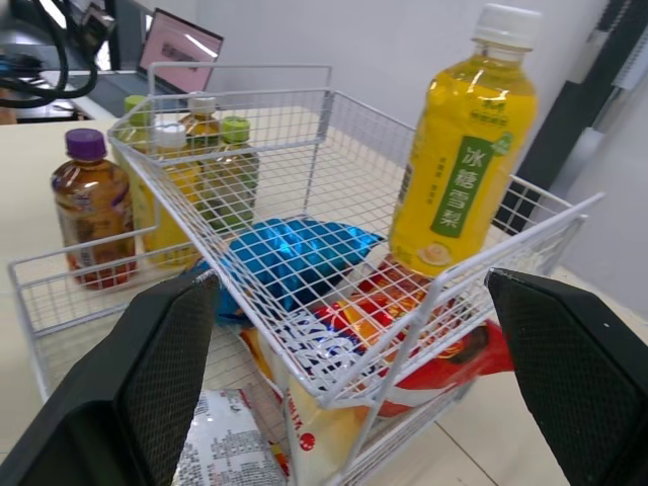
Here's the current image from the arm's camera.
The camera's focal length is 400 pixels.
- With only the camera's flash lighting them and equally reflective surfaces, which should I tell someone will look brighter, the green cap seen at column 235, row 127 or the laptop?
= the green cap
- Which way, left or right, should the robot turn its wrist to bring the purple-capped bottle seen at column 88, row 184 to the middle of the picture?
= left
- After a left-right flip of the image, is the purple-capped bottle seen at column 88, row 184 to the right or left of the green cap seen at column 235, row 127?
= right
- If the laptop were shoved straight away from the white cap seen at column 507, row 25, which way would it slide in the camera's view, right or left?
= left
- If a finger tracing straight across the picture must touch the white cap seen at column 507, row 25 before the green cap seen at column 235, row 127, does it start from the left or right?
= right
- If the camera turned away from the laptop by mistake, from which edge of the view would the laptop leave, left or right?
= left
